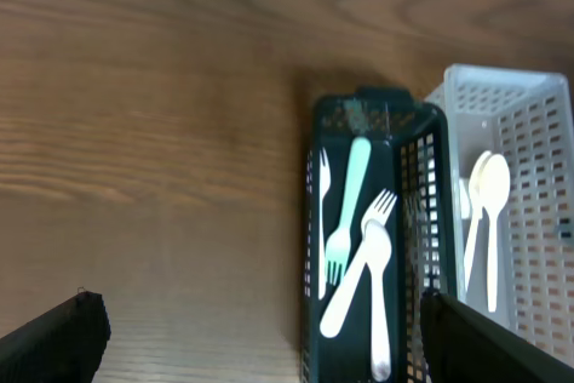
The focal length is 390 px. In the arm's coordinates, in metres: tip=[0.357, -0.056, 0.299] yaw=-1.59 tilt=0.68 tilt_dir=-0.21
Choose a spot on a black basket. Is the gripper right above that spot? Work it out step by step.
Black basket: pixel (379, 114)
Going straight down, the gripper lands at: (211, 271)
Gap right in the image: about 0.151 m
Gap up in the image: about 0.149 m
Image right, in the arm's axes = (cos(yaw), sin(yaw)) = (cos(-1.59), sin(-1.59)) = (-0.019, -1.000)
Image up, in the arm's axes = (-sin(yaw), cos(yaw)) = (1.000, -0.019)
Move = gap right * image right + gap up * image up = 0.151 * (-0.019, -1.000) + 0.149 * (1.000, -0.019) = (0.146, -0.154) m
Target = tip + move = (0.357, -0.056) + (0.146, -0.154) = (0.503, -0.210) m
Distance to move = sqrt(0.146^2 + (-0.154)^2) = 0.212 m
Lined up (within 0.02 m)? 0.212 >= 0.02, so no
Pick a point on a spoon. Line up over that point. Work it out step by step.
Spoon: pixel (494, 176)
Going straight down, the gripper lands at: (211, 271)
Gap right in the image: about 0.303 m
Gap up in the image: about 0.104 m
Image right, in the arm's axes = (cos(yaw), sin(yaw)) = (cos(-1.59), sin(-1.59)) = (-0.019, -1.000)
Image up, in the arm's axes = (-sin(yaw), cos(yaw)) = (1.000, -0.019)
Move = gap right * image right + gap up * image up = 0.303 * (-0.019, -1.000) + 0.104 * (1.000, -0.019) = (0.098, -0.305) m
Target = tip + move = (0.357, -0.056) + (0.098, -0.305) = (0.455, -0.361) m
Distance to move = sqrt(0.098^2 + (-0.305)^2) = 0.320 m
Lined up already (within 0.02 m)? 0.320 >= 0.02, so no
